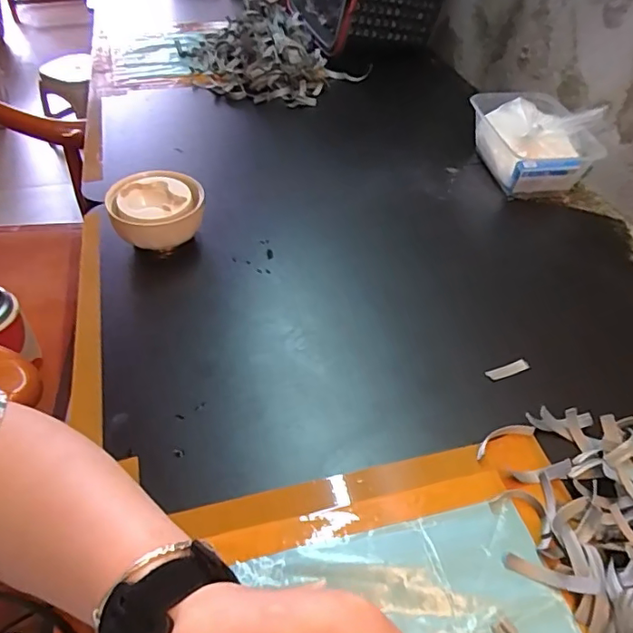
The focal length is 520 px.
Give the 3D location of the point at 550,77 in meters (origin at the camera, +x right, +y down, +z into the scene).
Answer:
(0.310, -0.317, 0.689)

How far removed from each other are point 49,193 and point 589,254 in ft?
6.334

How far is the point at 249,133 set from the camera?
74.2cm

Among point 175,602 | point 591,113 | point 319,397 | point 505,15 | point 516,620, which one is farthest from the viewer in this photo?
point 505,15

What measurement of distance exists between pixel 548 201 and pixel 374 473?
1.399 ft

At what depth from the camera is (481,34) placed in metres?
0.863

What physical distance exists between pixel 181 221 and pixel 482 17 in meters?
0.670

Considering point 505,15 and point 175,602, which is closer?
point 175,602

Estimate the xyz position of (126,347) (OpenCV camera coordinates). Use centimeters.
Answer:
(-16.0, 2.6, 43.6)

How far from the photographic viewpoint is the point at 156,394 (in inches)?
15.74

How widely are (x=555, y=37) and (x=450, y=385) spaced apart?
20.80 inches

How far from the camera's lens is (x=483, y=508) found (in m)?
0.349

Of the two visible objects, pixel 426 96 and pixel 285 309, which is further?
pixel 426 96

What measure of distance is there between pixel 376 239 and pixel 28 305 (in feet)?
2.652

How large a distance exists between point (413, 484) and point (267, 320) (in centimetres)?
18.6

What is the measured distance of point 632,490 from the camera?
0.345 meters

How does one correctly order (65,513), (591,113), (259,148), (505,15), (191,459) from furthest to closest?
(505,15) → (259,148) → (591,113) → (191,459) → (65,513)

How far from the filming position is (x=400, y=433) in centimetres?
38.6

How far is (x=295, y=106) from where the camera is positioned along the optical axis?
0.803m

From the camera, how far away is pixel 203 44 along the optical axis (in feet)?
3.063

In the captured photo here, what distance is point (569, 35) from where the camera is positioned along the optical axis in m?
0.647

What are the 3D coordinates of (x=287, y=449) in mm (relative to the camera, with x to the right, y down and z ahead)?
(-21, 96, 376)

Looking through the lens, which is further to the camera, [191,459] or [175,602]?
[191,459]
